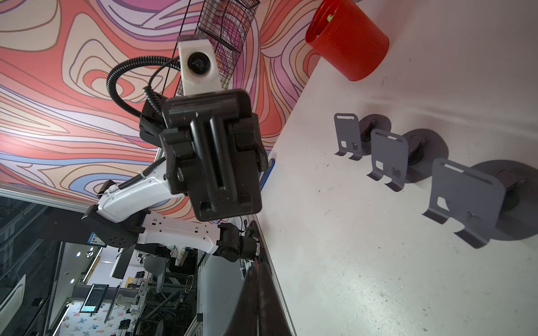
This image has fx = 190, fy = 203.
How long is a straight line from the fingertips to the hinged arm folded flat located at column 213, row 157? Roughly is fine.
9 cm

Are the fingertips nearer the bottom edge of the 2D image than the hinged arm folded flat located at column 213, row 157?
yes

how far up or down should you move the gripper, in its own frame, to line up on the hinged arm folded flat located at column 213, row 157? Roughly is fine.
up: 3 cm

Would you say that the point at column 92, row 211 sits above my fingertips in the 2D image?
yes

